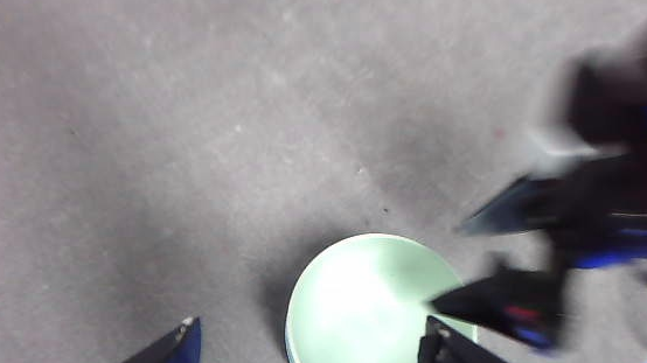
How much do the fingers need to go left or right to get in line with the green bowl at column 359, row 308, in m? Right: 0.041 metres
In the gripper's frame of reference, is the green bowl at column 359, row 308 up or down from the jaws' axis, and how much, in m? Down: 0.157 metres
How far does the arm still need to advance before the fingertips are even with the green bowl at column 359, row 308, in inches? 11.6 inches
